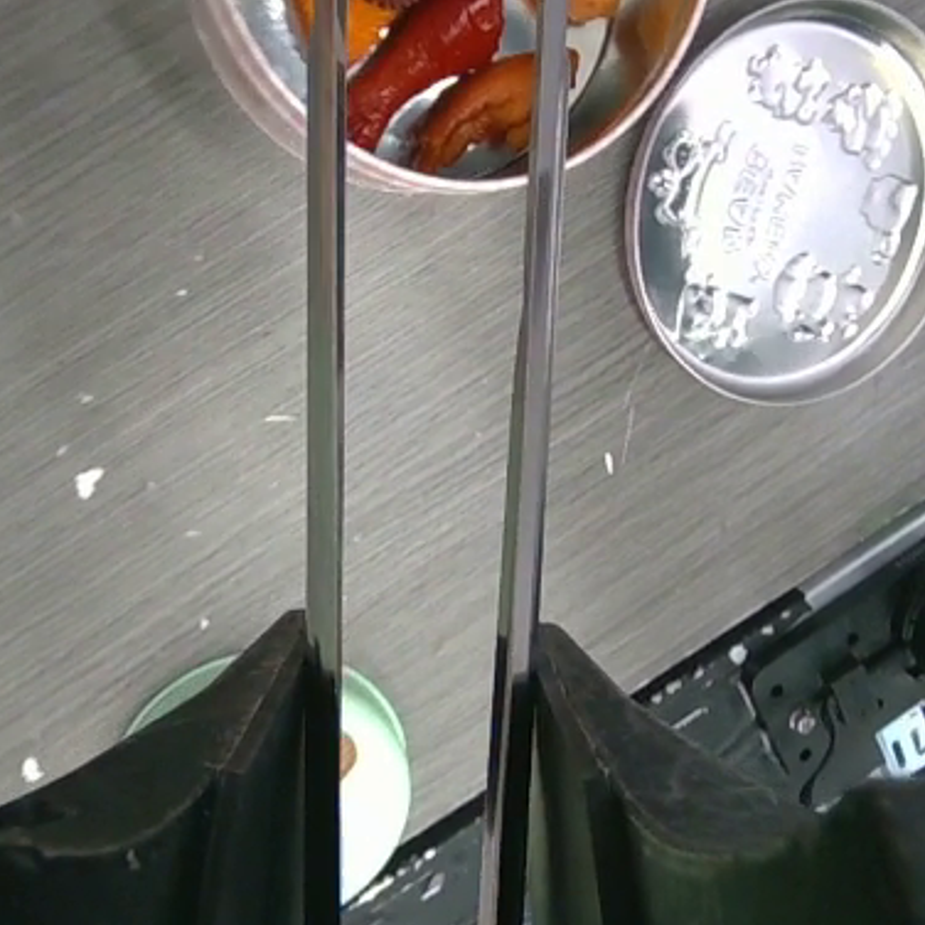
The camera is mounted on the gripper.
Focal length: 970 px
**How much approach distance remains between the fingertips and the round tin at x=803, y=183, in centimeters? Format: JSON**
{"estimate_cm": 23.5}

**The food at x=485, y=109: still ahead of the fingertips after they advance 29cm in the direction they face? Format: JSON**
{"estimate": false}

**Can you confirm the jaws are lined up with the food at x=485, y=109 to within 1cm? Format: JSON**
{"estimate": false}

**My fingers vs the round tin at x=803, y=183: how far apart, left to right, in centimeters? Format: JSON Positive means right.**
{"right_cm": 13.7}

